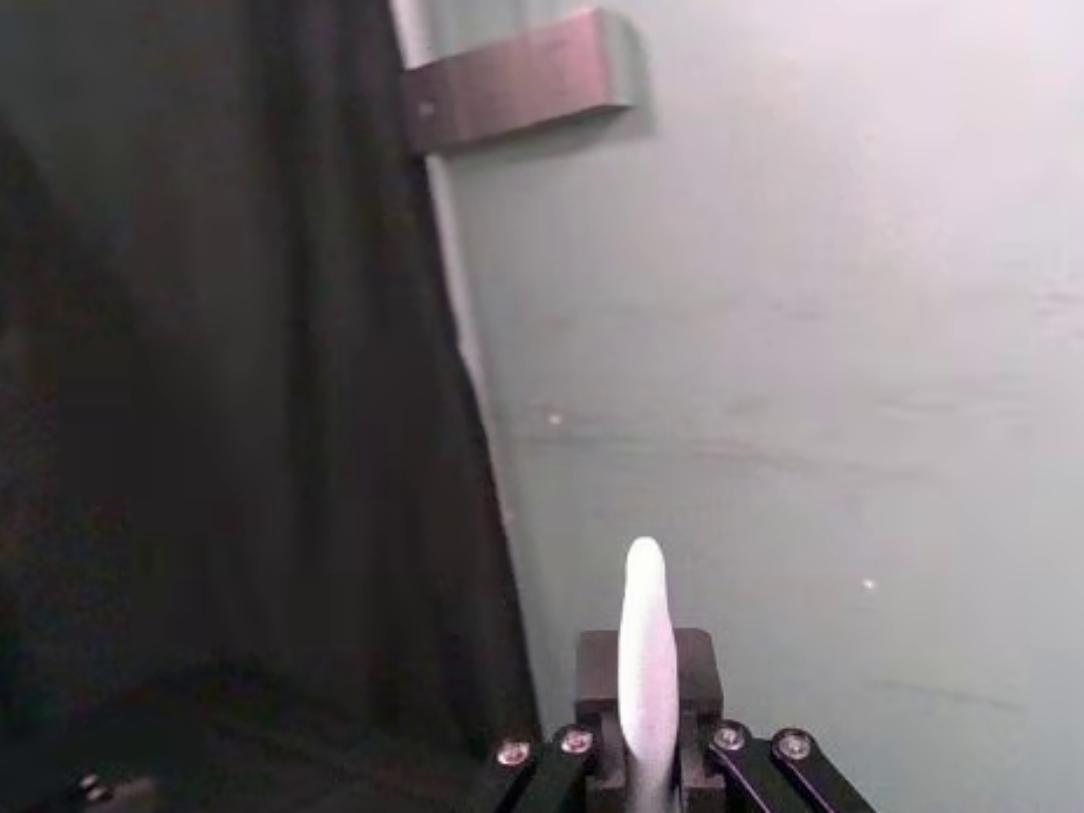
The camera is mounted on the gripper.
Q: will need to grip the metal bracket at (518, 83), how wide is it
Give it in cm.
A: 9.1 centimetres.
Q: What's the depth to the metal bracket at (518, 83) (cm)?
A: 88.9 centimetres.
